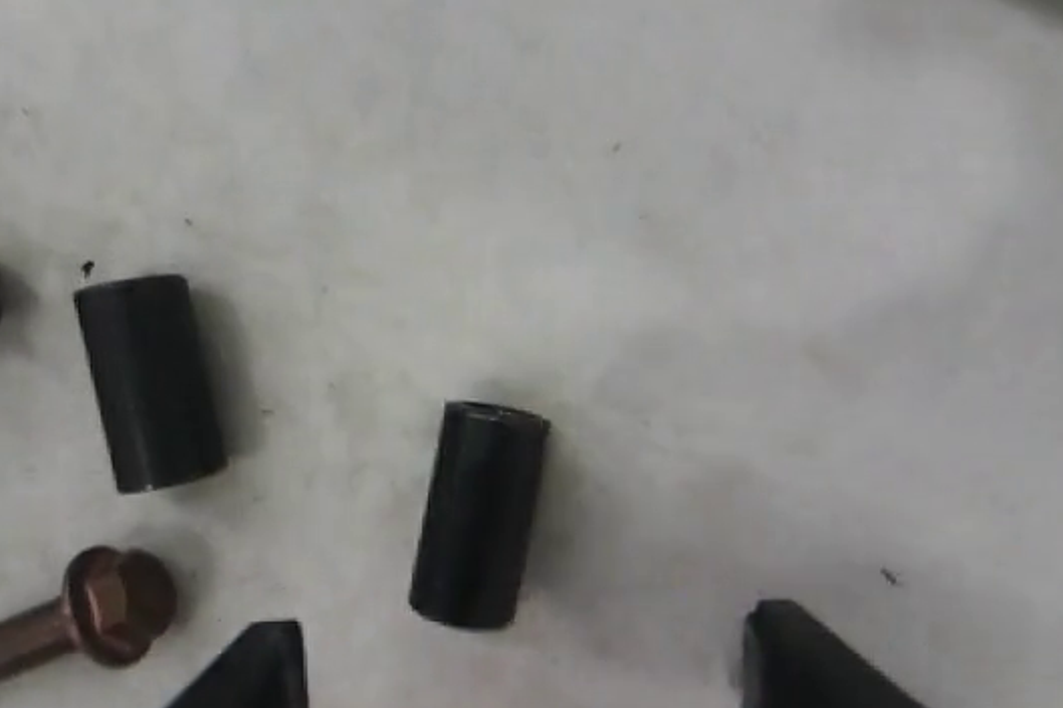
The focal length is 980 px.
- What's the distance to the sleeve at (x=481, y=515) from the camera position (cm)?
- The sleeve at (x=481, y=515) sits about 15.0 cm away.
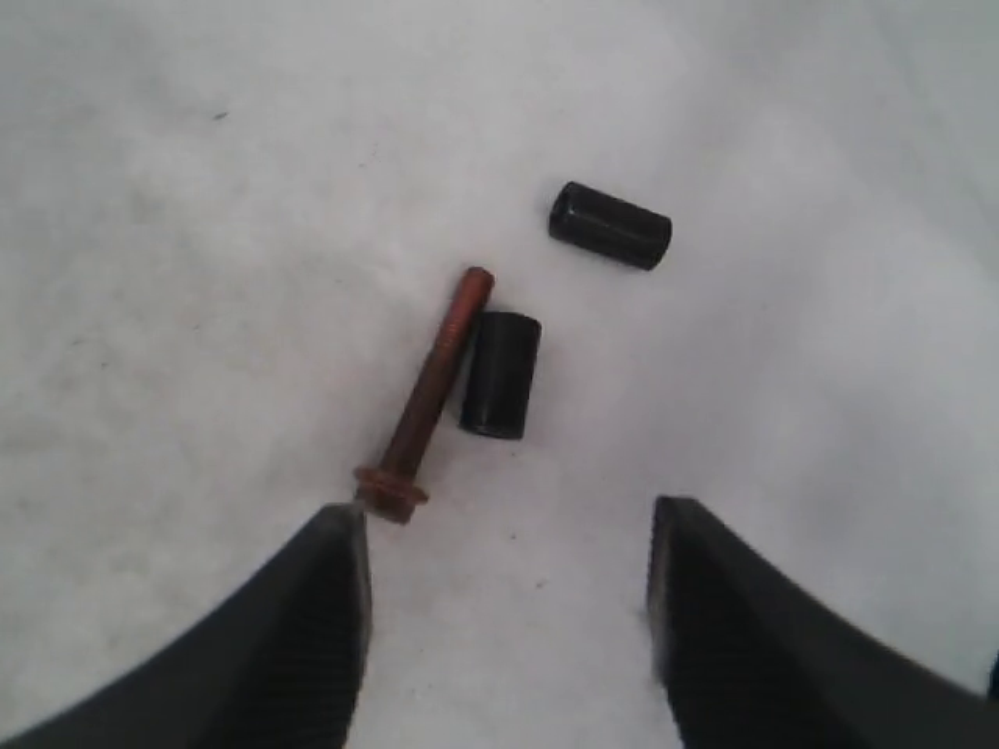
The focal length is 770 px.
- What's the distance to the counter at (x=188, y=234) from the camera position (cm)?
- The counter at (x=188, y=234) sits about 18.3 cm away.
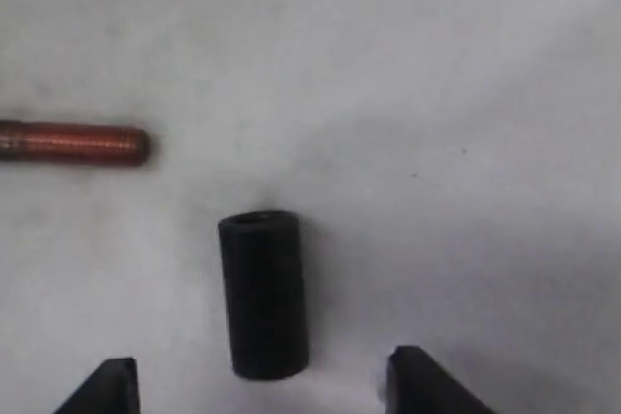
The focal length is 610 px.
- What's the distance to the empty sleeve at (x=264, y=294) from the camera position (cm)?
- The empty sleeve at (x=264, y=294) sits about 12.6 cm away.
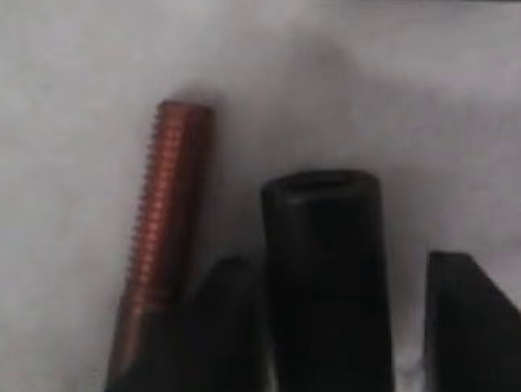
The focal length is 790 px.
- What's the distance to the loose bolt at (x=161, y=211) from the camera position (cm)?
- The loose bolt at (x=161, y=211) sits about 11.4 cm away.
